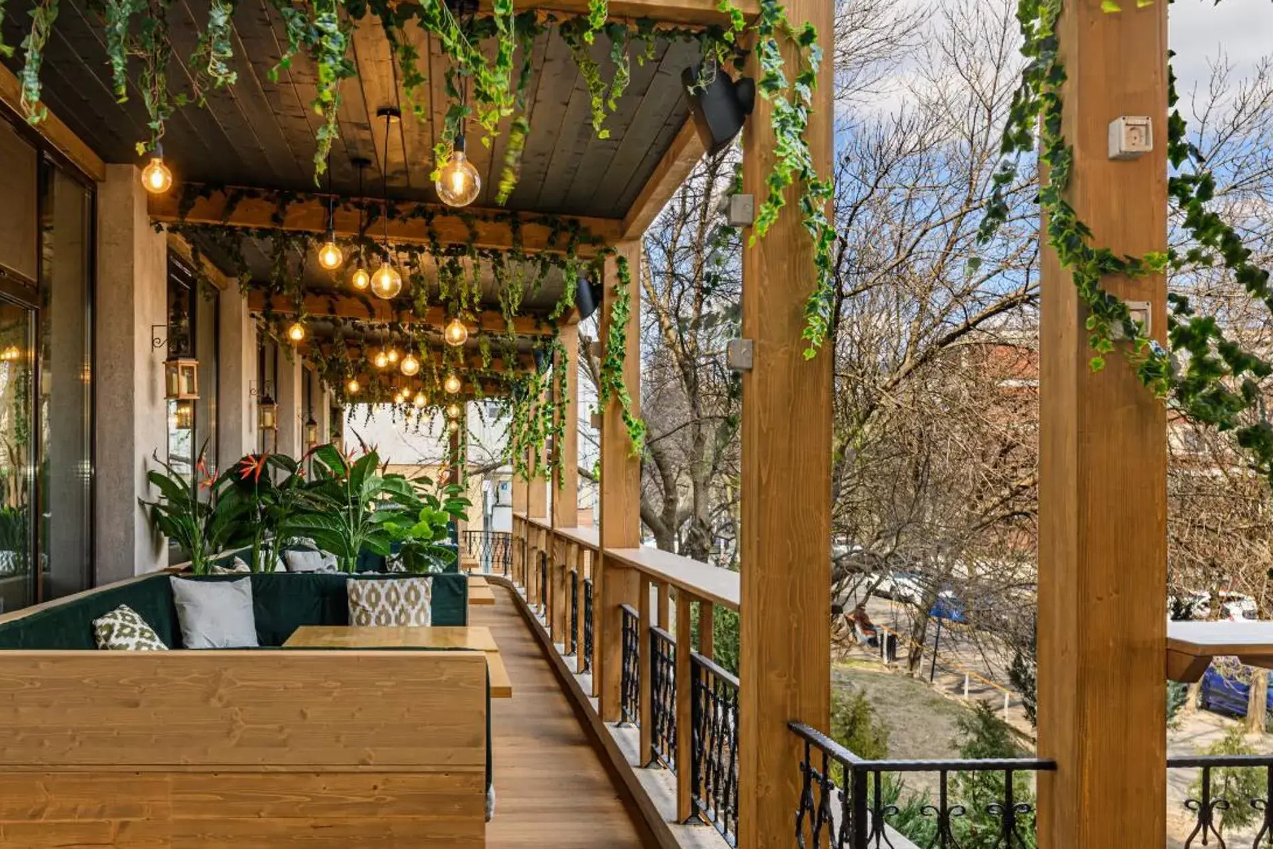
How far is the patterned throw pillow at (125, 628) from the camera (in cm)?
437.1
